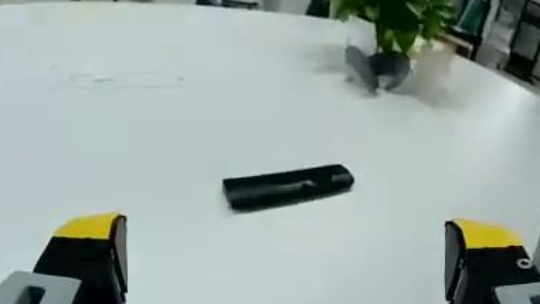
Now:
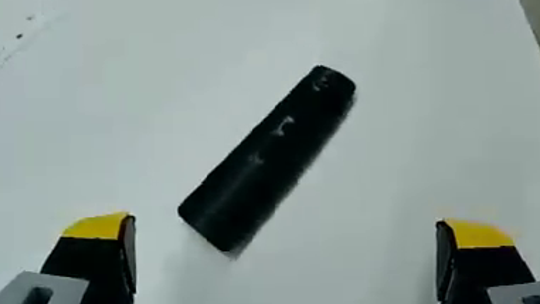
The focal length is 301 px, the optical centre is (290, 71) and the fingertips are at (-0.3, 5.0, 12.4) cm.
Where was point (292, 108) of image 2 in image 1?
[313, 177]
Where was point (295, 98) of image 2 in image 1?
[317, 173]
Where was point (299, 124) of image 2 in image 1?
[311, 183]
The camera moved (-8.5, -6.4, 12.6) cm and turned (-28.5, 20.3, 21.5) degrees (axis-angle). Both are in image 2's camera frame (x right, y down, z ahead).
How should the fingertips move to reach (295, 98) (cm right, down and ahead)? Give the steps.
Same point in image 1: (317, 173)
Lens distortion: small
With the camera's turn undone = (317, 173) rotated by (28.5, -20.3, -21.5) degrees = (217, 25)
Parallax in x = 217 - 295 = -78 px
Pixels from centre = 217 - 290 = -73 px
Depth = (focal length · move right - pixels from centre · move ahead) / parallax = (301 · (-8.5) - (-73) · 12.6) / (-78) = (-2558.5 - (-919.8)) / (-78) = -1638.7 / (-78) = 21.0 cm
Right of the camera = (x - centre x) · depth / focal length = (295 - 290) · 21.0 / 301 = 0.3 cm
Down from the camera = (y - centre y) · depth / focal length = (98 - 71) · 21.0 / 301 = 1.9 cm
Offset = (right, down, depth) - fingertips = (0.3, 1.9, 21.0) - (-0.3, 5.0, 12.4) = (0.6, -3.1, 8.6) cm
Is that point where the fingertips would close? no
